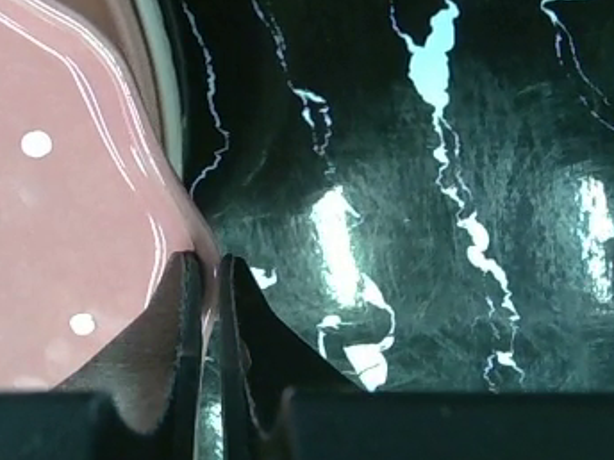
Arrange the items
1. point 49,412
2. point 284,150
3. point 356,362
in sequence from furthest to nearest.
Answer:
point 356,362 → point 284,150 → point 49,412

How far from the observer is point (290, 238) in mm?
236

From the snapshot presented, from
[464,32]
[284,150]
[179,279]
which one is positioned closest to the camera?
[179,279]

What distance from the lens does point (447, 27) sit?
0.617ft

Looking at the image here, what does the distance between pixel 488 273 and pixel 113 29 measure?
131mm

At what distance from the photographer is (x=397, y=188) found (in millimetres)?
215

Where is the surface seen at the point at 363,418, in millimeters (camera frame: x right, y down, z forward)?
(3, 9, 34)

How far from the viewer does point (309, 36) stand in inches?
7.88

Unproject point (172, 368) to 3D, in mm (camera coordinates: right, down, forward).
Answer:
(-17, 17, 86)

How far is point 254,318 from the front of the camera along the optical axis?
105 mm

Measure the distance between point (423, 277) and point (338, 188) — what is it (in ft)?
0.128

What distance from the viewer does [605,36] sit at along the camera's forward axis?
0.584 ft

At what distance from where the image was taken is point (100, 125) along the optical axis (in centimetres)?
14.7

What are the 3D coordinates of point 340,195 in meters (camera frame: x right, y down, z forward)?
(0.010, -0.011, 0.222)

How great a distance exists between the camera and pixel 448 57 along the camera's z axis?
192 millimetres

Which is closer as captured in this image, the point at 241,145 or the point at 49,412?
the point at 49,412

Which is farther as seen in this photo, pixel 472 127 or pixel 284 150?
pixel 284 150

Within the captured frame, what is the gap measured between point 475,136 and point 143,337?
13.2 centimetres

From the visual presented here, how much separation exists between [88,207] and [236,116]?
7.6 cm

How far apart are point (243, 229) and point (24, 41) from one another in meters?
0.114

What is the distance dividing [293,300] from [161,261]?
0.310 feet

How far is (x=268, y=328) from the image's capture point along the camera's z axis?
10.2cm

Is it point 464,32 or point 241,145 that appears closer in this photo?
point 464,32
